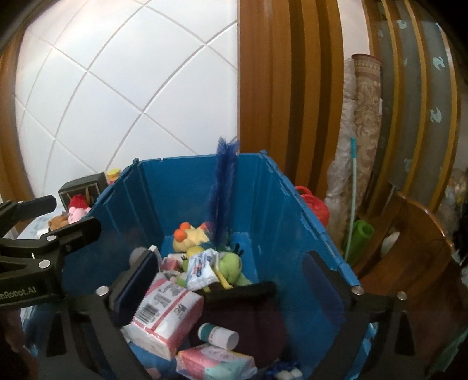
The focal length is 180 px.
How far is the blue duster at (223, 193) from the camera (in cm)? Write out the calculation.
Actual size ~ 5.1 cm
Endpoints: (212, 192), (231, 194)
Apparent size = sqrt((231 - 212)**2 + (194 - 192)**2) = 19 px
Depth = focal length * actual size / apparent size = 180 * 5.1 / 19 = 48.3 cm
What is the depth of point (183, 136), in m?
0.79
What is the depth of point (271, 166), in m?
0.43
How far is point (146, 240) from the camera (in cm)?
48.8
